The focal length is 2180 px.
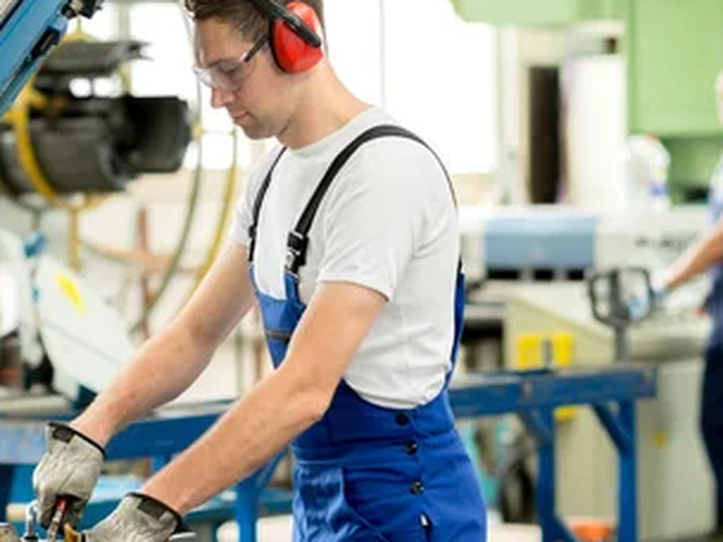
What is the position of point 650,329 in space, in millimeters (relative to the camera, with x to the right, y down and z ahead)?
(1058, 213, 7972)

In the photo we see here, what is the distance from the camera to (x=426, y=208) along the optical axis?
2.90 metres

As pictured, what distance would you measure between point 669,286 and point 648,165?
4.05 feet

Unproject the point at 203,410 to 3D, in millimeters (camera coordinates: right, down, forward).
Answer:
(-349, 307, 4805)

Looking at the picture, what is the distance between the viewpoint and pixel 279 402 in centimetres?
275

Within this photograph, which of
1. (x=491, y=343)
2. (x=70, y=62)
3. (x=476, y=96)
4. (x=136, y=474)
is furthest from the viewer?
(x=476, y=96)

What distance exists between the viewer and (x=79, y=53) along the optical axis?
19.0 ft

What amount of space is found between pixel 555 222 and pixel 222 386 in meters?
2.10

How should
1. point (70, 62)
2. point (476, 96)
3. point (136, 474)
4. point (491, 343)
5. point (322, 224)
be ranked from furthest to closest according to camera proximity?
point (476, 96) → point (491, 343) → point (136, 474) → point (70, 62) → point (322, 224)

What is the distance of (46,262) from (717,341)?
3.10 m

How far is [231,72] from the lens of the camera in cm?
289

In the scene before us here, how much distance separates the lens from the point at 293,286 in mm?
2953

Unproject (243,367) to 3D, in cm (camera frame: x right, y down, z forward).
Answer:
(-50, 41, 927)

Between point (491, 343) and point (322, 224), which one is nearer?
point (322, 224)

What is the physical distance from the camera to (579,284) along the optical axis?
7928 millimetres

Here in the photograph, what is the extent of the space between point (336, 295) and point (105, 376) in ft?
8.41

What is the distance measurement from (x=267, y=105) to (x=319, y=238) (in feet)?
0.63

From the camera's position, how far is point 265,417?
9.00 ft

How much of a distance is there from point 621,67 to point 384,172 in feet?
22.6

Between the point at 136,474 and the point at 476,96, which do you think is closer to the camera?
the point at 136,474

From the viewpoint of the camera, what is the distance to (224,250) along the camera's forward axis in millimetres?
3186

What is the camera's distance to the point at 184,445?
4.69 metres

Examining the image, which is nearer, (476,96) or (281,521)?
(281,521)
